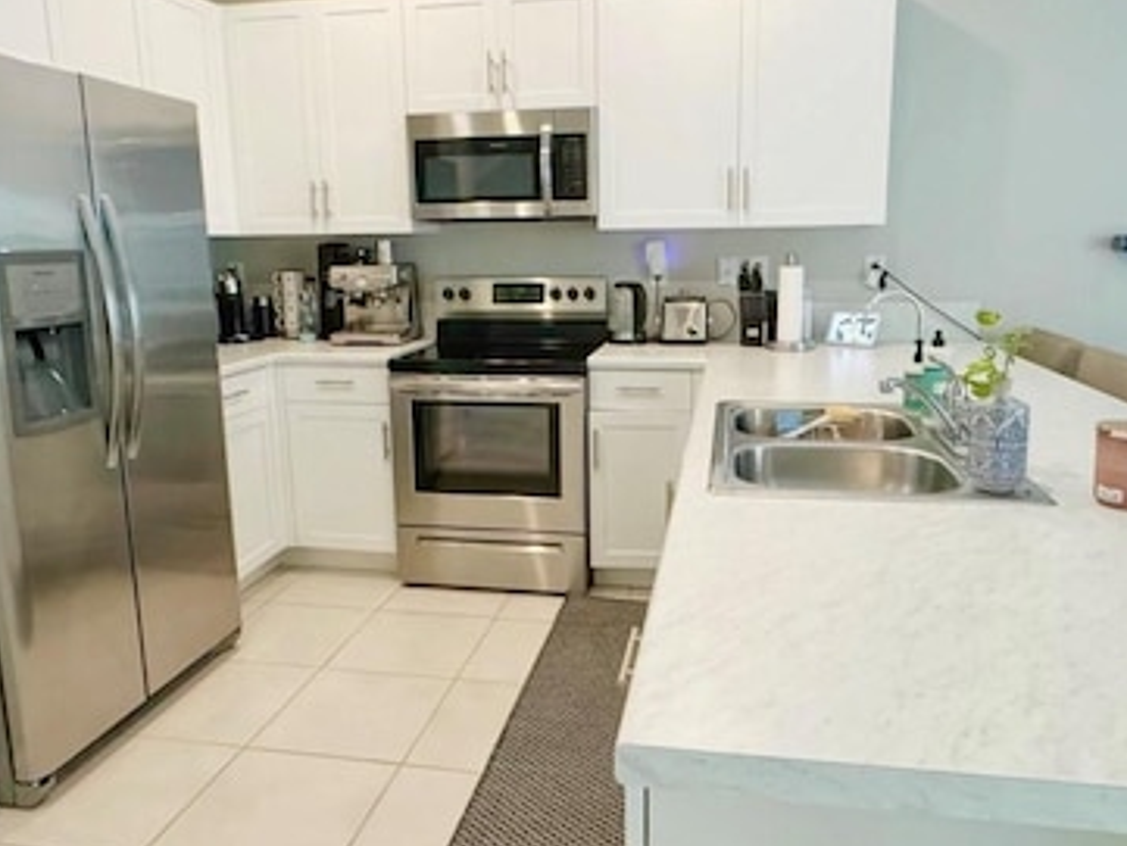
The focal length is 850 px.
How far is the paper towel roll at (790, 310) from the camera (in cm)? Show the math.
Edge pixels: (791, 261), (790, 349)
Actual span ≈ 33.6 cm
Span in the image = √((791 − 790)² + (349 − 261)²) = 88 px
Depth = focal length × actual span ÷ span in the image = 850 × 33.6 ÷ 88 = 324.5 cm
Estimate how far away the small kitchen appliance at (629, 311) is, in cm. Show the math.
Edge pixels: (627, 280), (627, 342)
Actual span ≈ 25.9 cm
Span in the image = 342 − 280 = 62 px
Depth = focal length × actual span ÷ span in the image = 850 × 25.9 ÷ 62 = 355.1 cm
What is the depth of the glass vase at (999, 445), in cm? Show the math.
Edge pixels: (1002, 395), (997, 496)
Actual span ≈ 17.3 cm
Span in the image = √((1002 − 997)² + (496 − 395)²) = 101 px
Depth = focal length × actual span ÷ span in the image = 850 × 17.3 ÷ 101 = 145.6 cm
